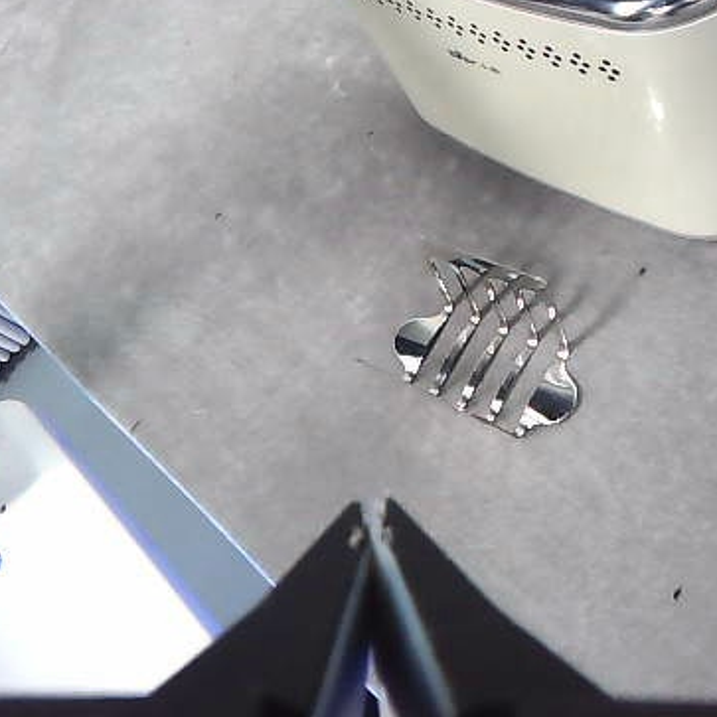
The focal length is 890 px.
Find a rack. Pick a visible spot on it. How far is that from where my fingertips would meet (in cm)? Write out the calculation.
Where the fingertips would meet: at (380, 565), depth ≈ 12.3 cm
Rack: at (486, 342), depth ≈ 49.3 cm
Ahead = object depth − fingertip depth = 49.3 − 12.3 = 37.0 cm
Right of the fingertips ≈ 6.2 cm
Down from the fingertips ≈ -3.5 cm
Total distance = √(ahead² + right² + down²) = √(37.0² + 6.2² + (-3.5)²) = 37.7 cm
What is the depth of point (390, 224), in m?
0.554
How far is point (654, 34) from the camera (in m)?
0.317
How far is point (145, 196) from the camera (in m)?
0.662
